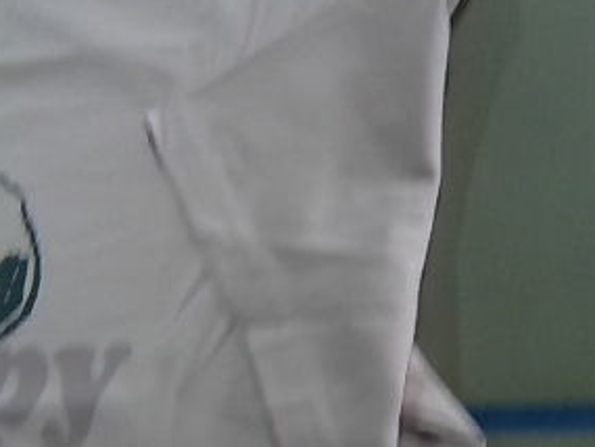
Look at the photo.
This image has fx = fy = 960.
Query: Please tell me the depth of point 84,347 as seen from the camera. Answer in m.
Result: 0.388 m
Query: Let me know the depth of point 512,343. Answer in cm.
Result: 31.9 cm
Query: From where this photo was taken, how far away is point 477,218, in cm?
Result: 34.1 cm
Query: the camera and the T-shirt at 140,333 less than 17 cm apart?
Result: no
